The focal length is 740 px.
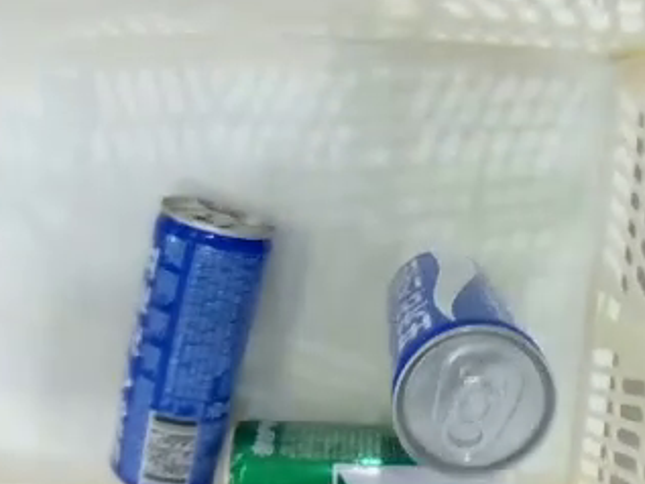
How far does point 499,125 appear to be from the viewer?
1.077 ft

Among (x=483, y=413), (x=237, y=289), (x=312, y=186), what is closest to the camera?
(x=483, y=413)

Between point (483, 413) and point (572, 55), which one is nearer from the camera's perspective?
point (483, 413)

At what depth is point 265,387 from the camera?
0.36 metres

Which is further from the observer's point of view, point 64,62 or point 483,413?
point 64,62

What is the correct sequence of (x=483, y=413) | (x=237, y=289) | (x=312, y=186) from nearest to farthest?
1. (x=483, y=413)
2. (x=237, y=289)
3. (x=312, y=186)

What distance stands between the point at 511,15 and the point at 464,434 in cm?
13.3

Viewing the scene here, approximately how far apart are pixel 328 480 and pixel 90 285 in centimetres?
15.1

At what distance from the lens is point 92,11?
0.761ft

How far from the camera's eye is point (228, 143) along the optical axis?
34.0 centimetres

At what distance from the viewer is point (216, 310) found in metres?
0.30

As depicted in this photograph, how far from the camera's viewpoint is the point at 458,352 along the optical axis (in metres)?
0.22

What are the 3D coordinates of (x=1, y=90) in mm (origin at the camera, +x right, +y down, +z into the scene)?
(-162, -77, 343)

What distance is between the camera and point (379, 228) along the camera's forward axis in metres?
0.34

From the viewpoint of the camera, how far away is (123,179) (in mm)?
347

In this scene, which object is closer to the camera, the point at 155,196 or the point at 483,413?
the point at 483,413

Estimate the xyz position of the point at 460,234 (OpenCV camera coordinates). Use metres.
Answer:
(0.064, -0.004, 0.340)

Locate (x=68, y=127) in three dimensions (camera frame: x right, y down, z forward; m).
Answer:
(-0.124, -0.057, 0.344)

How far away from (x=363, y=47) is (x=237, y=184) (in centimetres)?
8.5

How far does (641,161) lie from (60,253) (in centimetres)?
27.6

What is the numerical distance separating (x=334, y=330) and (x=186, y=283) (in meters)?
0.09

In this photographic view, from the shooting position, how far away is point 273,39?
328mm

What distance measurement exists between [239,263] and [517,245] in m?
0.13
